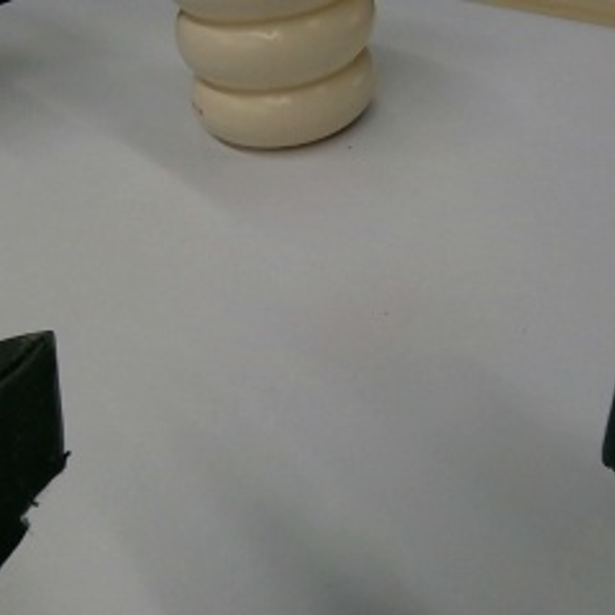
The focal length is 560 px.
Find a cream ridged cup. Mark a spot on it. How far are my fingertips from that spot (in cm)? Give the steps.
Where the fingertips would meet: at (320, 339), depth ≈ 11.2 cm
Cream ridged cup: at (275, 52), depth ≈ 25.4 cm
Ahead = object depth - fingertip depth = 25.4 - 11.2 = 14.2 cm
Right of the fingertips ≈ -0.9 cm
Down from the fingertips ≈ -12.3 cm
Total distance = sqrt(ahead^2 + right^2 + down^2) = sqrt(14.2^2 + (-0.9)^2 + (-12.3)^2) = 18.8 cm
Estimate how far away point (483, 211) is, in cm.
24.2
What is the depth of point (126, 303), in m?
0.235
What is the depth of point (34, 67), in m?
0.425
